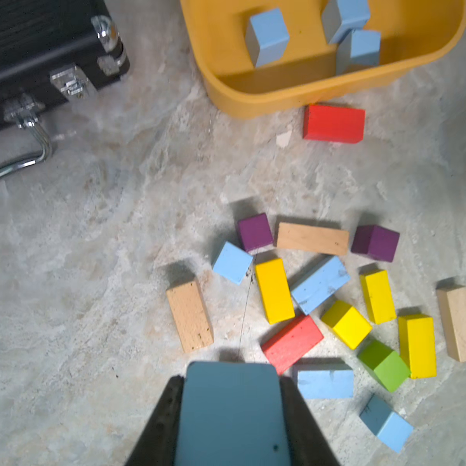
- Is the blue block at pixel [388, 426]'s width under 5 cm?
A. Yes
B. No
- A.
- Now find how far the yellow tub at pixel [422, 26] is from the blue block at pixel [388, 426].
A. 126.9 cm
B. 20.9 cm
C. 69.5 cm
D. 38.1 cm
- D.
